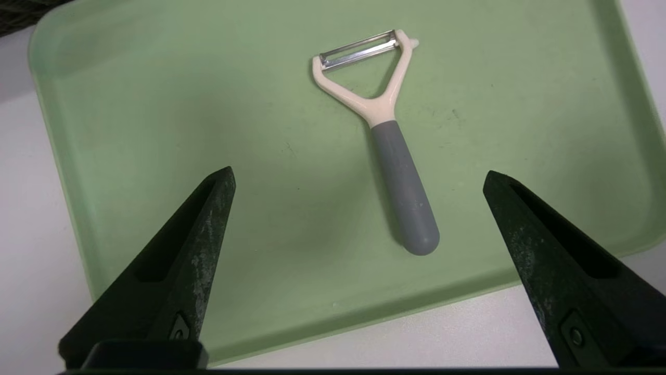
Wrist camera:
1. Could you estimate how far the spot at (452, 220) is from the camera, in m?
roughly 0.219 meters
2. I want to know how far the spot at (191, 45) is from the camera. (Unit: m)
roughly 0.236 meters
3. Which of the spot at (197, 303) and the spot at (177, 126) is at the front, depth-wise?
the spot at (197, 303)
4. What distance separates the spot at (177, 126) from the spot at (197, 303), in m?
roughly 0.183 meters
